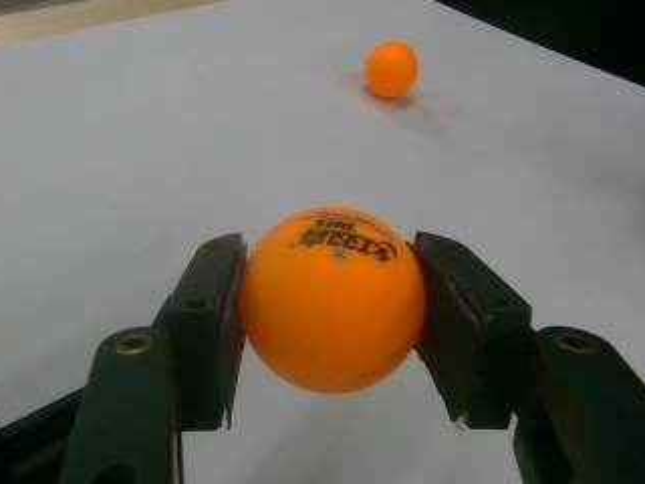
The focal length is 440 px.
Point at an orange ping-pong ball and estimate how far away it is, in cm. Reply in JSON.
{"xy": [331, 293], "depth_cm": 7.4}
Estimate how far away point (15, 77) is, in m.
0.294
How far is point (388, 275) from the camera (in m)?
0.077
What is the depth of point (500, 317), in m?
0.063
